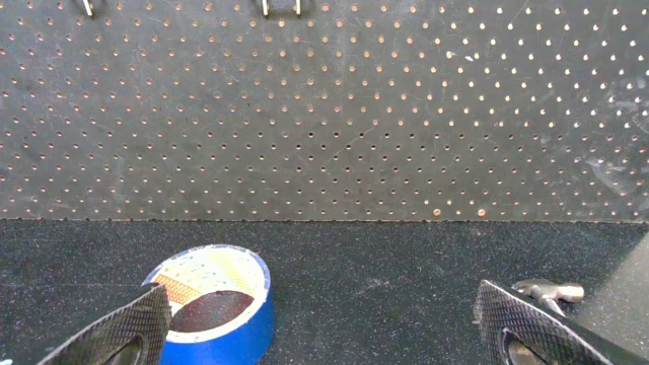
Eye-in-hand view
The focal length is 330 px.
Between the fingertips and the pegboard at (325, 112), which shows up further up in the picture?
the pegboard at (325, 112)
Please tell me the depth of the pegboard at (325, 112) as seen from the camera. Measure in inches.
~12.9 inches
